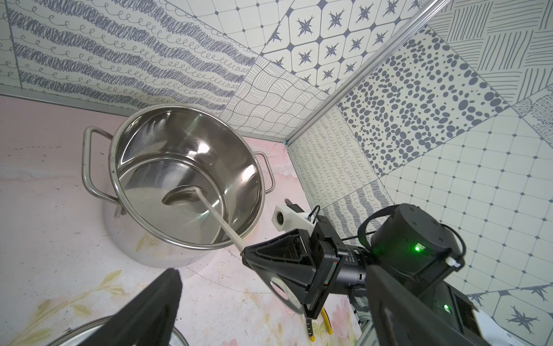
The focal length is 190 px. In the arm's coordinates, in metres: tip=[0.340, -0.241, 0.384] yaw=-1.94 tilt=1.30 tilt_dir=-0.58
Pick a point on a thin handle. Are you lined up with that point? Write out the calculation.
Thin handle: at (87, 137)
Spot straight below the gripper: (136, 340)
Error right in the image ≈ -0.160 m
Error up in the image ≈ 0.164 m
Image right, in the arm's axes = (cos(yaw), sin(yaw)) = (cos(-1.94), sin(-1.94)) = (-0.361, -0.933)
Image up, in the arm's axes = (-sin(yaw), cos(yaw)) = (0.933, -0.361)
Move = error right · image right + error up · image up = -0.160 · (-0.361, -0.933) + 0.164 · (0.933, -0.361) = (0.211, 0.090) m
Goal = tip + move = (0.340, -0.241) + (0.211, 0.090) = (0.551, -0.151) m
Distance to move = √(0.211² + 0.090²) = 0.229 m
Lined up (within 0.02 m)? 0.229 ≥ 0.02, so no
